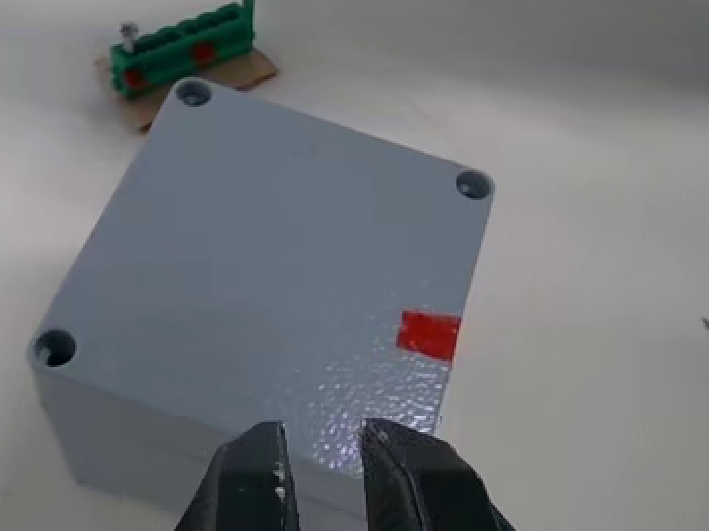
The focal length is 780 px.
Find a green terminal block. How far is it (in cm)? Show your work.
Pixel: (145, 62)
Edge pixels: (111, 75), (253, 19)
Size in the image = sqrt((253 - 111)^2 + (75 - 19)^2) = 153 px
Physical size ≈ 4.5 cm
Distance from the camera = focal length * physical size / size in the image = 780 * 4.5 / 153 = 22.9 cm
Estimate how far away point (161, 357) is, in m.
0.135
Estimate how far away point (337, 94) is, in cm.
24.6
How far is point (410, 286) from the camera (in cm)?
14.8
